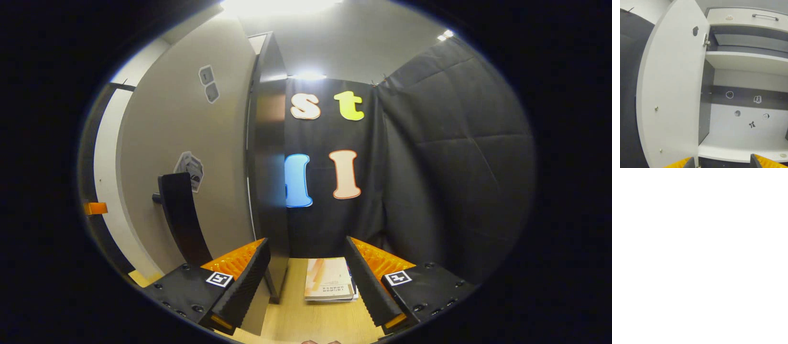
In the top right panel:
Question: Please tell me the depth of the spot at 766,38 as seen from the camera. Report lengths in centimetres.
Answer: 45.9 centimetres

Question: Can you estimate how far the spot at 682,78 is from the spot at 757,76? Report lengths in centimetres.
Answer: 45.8 centimetres

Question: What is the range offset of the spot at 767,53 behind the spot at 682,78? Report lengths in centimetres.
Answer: 28.9 centimetres

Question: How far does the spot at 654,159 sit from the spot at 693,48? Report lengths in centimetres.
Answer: 34.1 centimetres

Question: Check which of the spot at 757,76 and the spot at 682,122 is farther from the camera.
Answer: the spot at 757,76

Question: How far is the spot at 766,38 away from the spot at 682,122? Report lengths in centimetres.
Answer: 55.9 centimetres

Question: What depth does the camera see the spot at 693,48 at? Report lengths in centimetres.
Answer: 32.7 centimetres

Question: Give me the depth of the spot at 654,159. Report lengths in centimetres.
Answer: 15.9 centimetres

